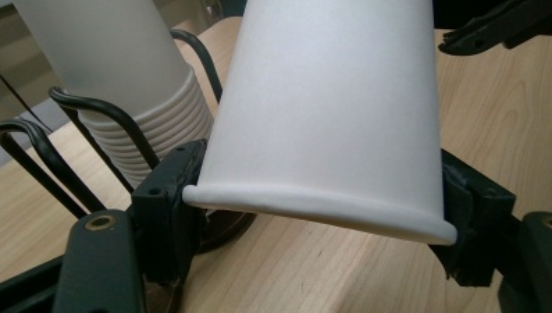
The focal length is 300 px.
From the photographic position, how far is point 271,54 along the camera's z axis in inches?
2.90

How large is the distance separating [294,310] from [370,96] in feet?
0.517

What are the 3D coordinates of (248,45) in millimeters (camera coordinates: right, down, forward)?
(-7, -30, 80)

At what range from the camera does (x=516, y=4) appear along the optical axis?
9.9 centimetres

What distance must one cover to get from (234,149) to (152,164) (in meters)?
0.112

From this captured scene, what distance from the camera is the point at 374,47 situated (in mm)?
69

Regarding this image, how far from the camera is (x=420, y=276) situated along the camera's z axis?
0.182m

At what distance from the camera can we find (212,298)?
0.649 ft

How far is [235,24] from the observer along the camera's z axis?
55.4 cm

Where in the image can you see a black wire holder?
(118, 113)

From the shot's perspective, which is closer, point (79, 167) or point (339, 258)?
point (339, 258)

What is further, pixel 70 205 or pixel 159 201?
pixel 70 205

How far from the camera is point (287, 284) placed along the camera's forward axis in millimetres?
195

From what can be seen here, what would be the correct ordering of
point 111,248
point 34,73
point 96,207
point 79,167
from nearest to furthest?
point 111,248 → point 96,207 → point 79,167 → point 34,73

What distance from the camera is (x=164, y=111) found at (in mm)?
171

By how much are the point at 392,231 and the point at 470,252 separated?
26 millimetres

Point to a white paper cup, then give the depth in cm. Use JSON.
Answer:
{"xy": [334, 106], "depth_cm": 6.6}

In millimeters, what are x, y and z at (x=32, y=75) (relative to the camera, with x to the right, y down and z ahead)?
(-979, -325, 1197)

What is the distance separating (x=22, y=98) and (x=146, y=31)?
1.411m
